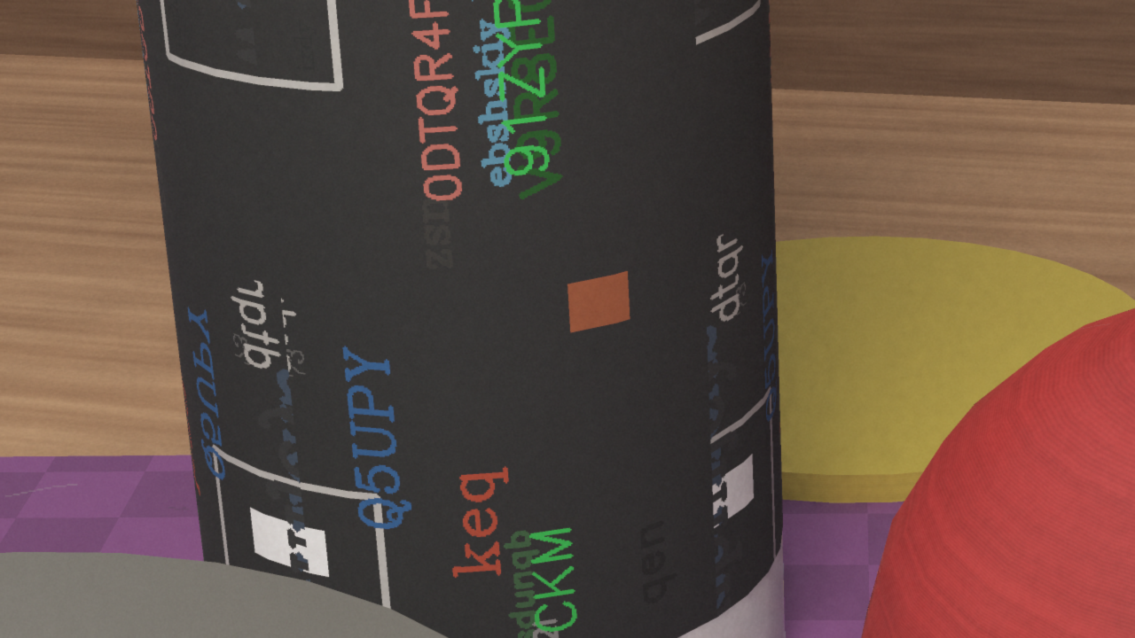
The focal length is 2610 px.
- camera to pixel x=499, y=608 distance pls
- Approximately 26.9 cm.
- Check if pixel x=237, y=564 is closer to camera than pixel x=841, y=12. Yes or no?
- yes
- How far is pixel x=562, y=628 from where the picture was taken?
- It's 27.1 cm away.
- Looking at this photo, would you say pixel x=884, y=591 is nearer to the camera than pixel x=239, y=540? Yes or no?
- yes
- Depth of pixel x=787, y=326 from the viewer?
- Approximately 38.5 cm.
